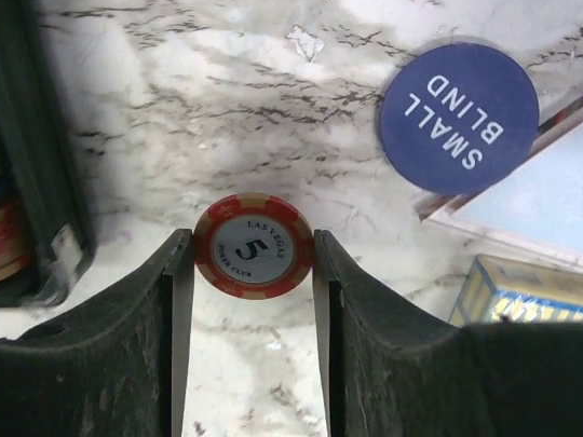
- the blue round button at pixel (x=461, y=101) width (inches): 1.9
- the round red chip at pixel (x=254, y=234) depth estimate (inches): 5.8
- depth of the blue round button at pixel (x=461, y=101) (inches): 5.7
